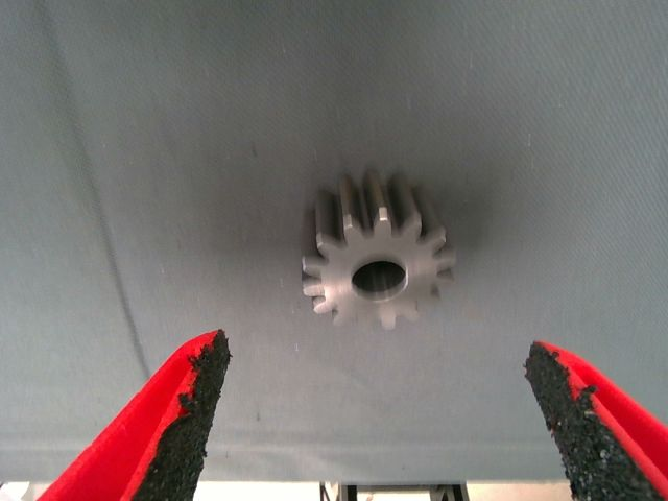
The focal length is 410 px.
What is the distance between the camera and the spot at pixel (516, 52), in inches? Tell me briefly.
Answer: Estimated at 3.8 inches.
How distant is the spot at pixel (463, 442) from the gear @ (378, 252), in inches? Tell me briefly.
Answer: roughly 7.0 inches
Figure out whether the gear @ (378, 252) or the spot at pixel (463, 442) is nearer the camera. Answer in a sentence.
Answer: The gear @ (378, 252) is the nearer one.
